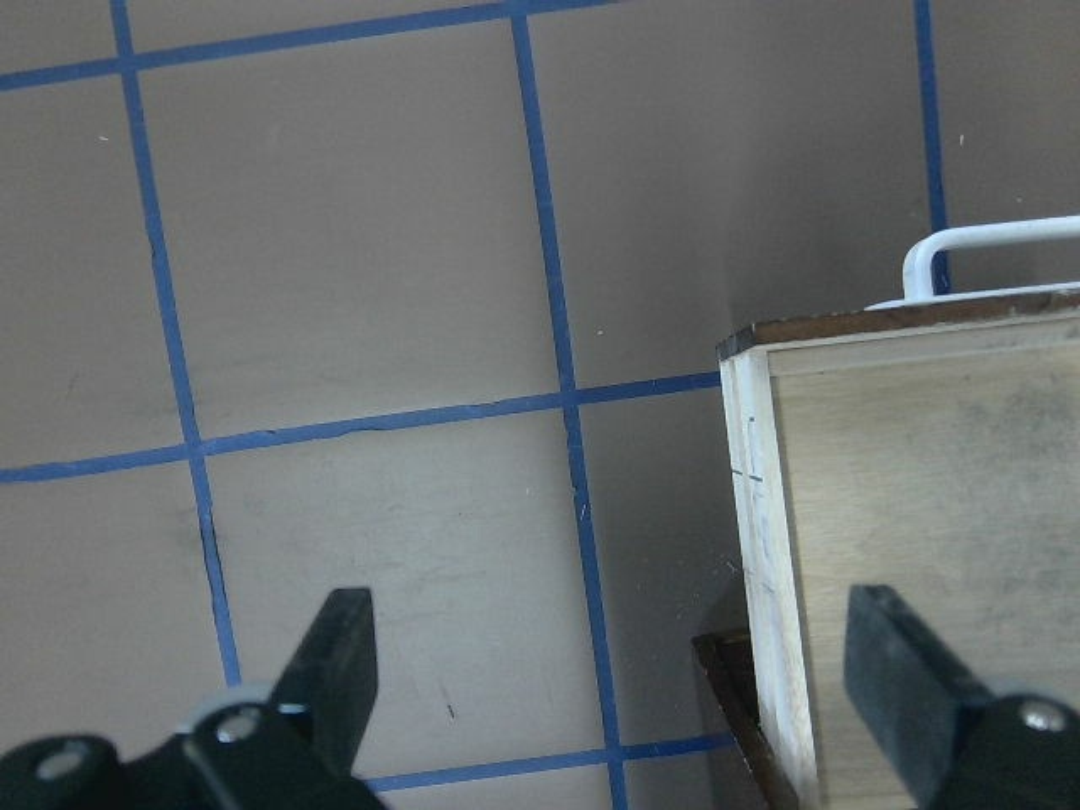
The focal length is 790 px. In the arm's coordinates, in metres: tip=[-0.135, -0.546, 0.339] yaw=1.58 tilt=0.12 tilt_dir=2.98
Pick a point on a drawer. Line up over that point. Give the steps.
Drawer: pixel (750, 505)
Spot straight below the gripper: (573, 419)
Offset right in the image ≈ 0.078 m
Offset up in the image ≈ -0.027 m
Image right, in the arm's axes = (cos(yaw), sin(yaw)) = (cos(1.58), sin(1.58)) = (-0.009, 1.000)
Image up, in the arm's axes = (-sin(yaw), cos(yaw)) = (-1.000, -0.009)
Move = offset right * image right + offset up * image up = 0.078 * (-0.009, 1.000) + (-0.027) * (-1.000, -0.009) = (0.026, 0.078) m
Goal = tip + move = (-0.135, -0.546) + (0.026, 0.078) = (-0.109, -0.468) m
Length of the move = sqrt(0.026^2 + 0.078^2) = 0.082 m
Already lined up (within 0.02 m)? 0.082 >= 0.02, so no
